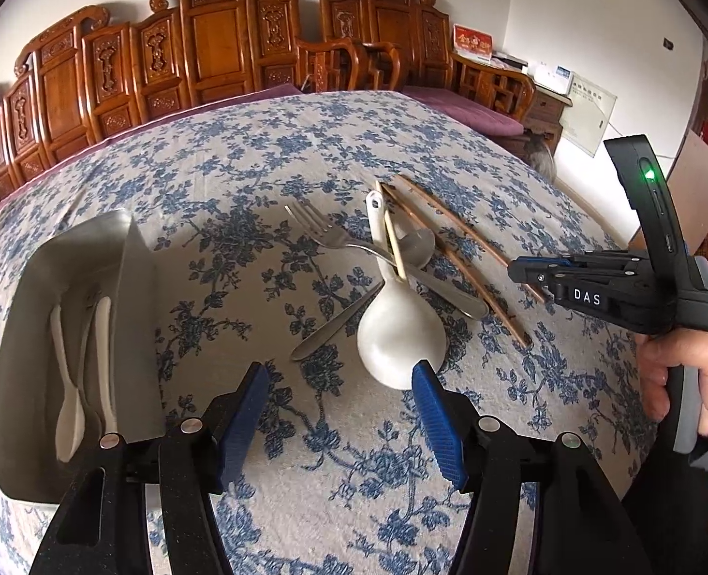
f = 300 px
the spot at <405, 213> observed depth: 0.27m
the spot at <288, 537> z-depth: 0.10m
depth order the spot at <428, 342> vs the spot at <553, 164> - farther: the spot at <553, 164>
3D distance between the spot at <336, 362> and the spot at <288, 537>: 0.10m
